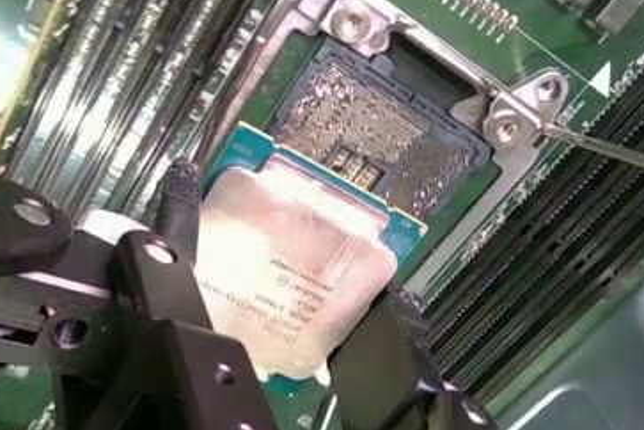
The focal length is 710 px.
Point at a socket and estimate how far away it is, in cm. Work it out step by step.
Pixel: (380, 118)
Edge pixels: (293, 82), (461, 185)
Size in pixels = √((461 − 293)² + (185 − 82)²) = 197 px
Real size ≈ 5.1 cm
Distance from the camera = focal length × real size ÷ size in pixels = 710 × 5.1 ÷ 197 = 18.4 cm
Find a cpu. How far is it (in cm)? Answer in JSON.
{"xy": [290, 274], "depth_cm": 14.5}
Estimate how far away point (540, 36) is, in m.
0.16
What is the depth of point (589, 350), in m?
0.21
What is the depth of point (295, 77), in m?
0.17
